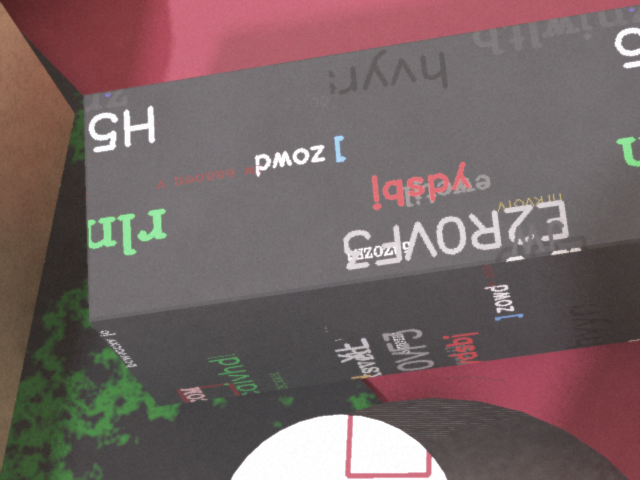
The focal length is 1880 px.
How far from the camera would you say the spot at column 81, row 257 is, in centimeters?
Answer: 60.3
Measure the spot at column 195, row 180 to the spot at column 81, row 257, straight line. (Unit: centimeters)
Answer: 9.4
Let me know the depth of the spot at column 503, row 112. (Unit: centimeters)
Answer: 51.3
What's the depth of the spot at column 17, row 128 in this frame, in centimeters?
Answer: 57.8
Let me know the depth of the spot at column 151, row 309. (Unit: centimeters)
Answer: 50.9
